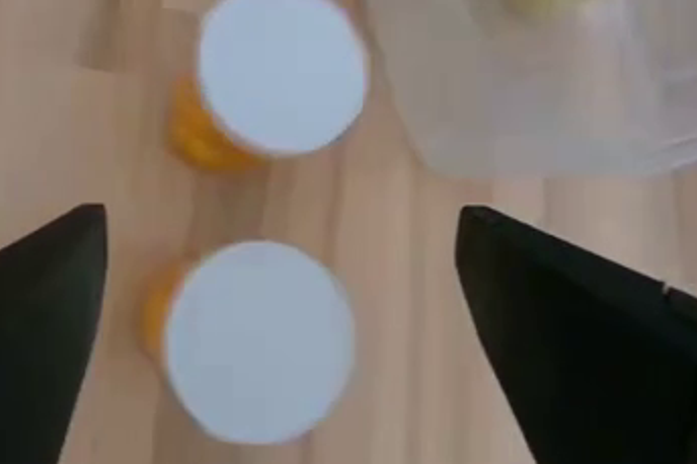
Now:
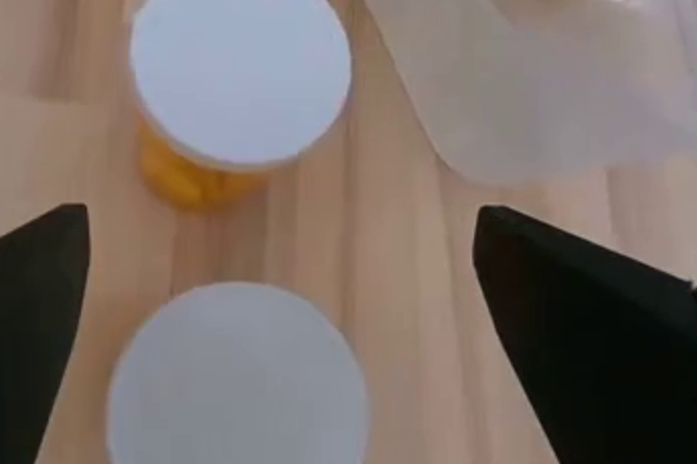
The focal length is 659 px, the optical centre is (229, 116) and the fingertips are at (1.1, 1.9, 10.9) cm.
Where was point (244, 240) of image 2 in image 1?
[249, 199]
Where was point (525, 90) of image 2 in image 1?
[494, 111]
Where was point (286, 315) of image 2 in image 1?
[296, 274]
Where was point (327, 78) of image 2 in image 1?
[344, 90]
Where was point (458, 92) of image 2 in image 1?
[439, 100]
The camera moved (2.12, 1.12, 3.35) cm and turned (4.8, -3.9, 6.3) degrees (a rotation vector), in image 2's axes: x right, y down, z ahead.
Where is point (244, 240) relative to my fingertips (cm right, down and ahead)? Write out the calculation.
In image 1: (249, 199)
Lens distortion: small
Corrected for the turn = (249, 199) rotated by (-4.8, 3.9, -6.3) degrees = (307, 251)
Shift in x = 307 − 244 = 63 px
Pixels from centre = 307 − 229 = 78 px
Depth = (focal length × move right − pixels from centre × move ahead) / shift = (659 × 2.12 − 78 × 3.35) / 63 = (1397.08 − 261.3) / 63 = 1135.78 / 63 = 18.0 cm
Right of the camera = (x − centre x) × depth / focal length = (244 − 229) × 18.0 / 659 = 0.4 cm
Down from the camera = (y − centre y) × depth / focal length = (240 − 116) × 18.0 / 659 = 3.4 cm
From the fingertips = (right, down, depth) − fingertips = (0.4, 3.4, 18.0) − (1.1, 1.9, 10.9) = (-0.7, 1.5, 7.1) cm
Between the fingers? no
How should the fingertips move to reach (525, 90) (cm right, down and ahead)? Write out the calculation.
In image 1: (494, 111)
Lens distortion: small
Corrected for the turn = (494, 111) rotated by (-4.8, 3.9, -6.3) degrees = (549, 134)
Shift in y = 134 − 90 = 44 px
Pixels from centre = 134 − 116 = 18 px
Depth = (focal length × move down − pixels from centre × move ahead) / shift = (659 × 1.12 − 18 × 3.35) / 44 = (738.08 − 60.3) / 44 = 677.78 / 44 = 15.4 cm
Right of the camera = (x − centre x) × depth / focal length = (525 − 229) × 15.4 / 659 = 6.9 cm
Down from the camera = (y − centre y) × depth / focal length = (90 − 116) × 15.4 / 659 = -0.6 cm
From the fingertips = (right, down, depth) − fingertips = (6.9, -0.6, 15.4) − (1.1, 1.9, 10.9) = (5.8, -2.5, 4.5) cm
Between the fingers? no
